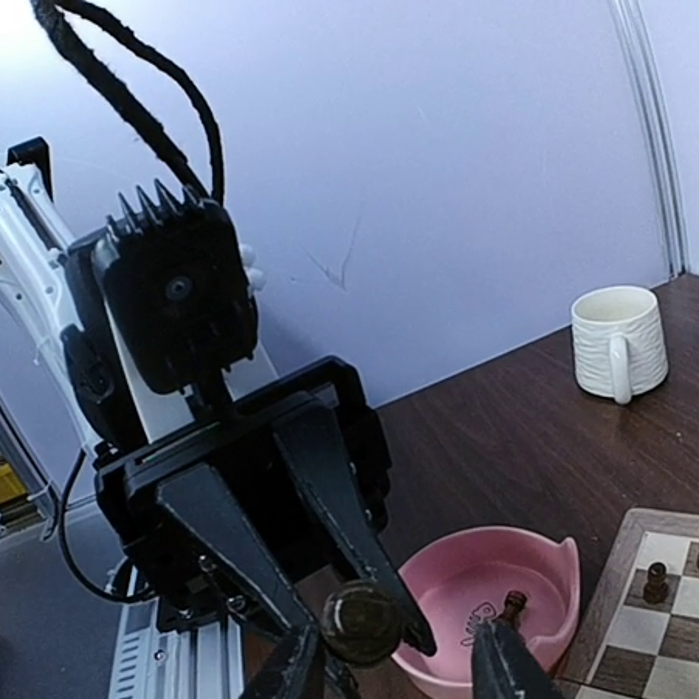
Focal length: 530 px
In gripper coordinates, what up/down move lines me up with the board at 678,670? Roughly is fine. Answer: 15 cm down
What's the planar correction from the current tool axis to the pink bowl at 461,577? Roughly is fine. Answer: 5 cm right and 19 cm down
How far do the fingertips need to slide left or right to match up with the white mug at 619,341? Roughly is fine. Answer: 21 cm right
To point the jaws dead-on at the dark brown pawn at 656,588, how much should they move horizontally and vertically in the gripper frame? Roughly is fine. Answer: 15 cm right and 14 cm down
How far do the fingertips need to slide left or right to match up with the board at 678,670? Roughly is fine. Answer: 15 cm right
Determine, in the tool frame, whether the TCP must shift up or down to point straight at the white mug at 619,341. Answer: Down
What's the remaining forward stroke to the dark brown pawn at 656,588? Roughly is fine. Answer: Around 13 cm
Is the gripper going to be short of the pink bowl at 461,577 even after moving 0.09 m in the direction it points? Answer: Yes
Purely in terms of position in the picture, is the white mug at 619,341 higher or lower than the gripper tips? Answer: Higher
